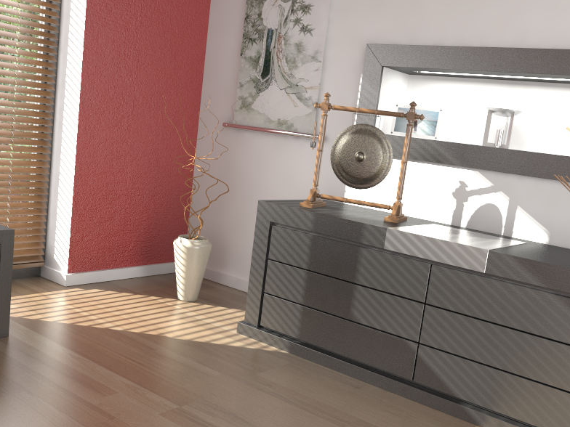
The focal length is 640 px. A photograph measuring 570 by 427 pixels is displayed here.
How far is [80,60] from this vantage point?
318 centimetres

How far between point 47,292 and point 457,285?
6.53ft

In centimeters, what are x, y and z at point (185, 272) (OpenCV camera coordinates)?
(-50, 30, 324)

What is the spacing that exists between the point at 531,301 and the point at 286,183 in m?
1.63

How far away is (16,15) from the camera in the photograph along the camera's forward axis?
3136 mm

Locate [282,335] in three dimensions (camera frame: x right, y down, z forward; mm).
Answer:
(-10, 526, 2768)

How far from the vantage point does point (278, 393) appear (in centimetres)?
227

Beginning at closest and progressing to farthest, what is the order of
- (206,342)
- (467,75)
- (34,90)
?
(206,342), (467,75), (34,90)

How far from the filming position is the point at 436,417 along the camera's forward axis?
7.29 ft

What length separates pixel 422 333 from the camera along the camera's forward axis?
7.66 ft

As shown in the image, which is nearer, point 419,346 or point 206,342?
point 419,346

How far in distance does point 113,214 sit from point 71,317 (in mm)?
782

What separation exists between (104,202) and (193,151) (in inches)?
26.2

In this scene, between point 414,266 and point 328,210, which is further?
point 328,210

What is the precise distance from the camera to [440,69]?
2860mm

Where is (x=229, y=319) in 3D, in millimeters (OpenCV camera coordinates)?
(-264, 507, 3062)

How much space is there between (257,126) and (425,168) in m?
1.02

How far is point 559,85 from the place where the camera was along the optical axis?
2.79m

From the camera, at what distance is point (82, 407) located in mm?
2000

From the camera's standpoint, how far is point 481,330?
219 cm

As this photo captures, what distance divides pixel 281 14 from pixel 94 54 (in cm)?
96

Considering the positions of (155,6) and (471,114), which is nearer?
(471,114)

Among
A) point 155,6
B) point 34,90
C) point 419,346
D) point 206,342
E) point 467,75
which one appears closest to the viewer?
point 419,346
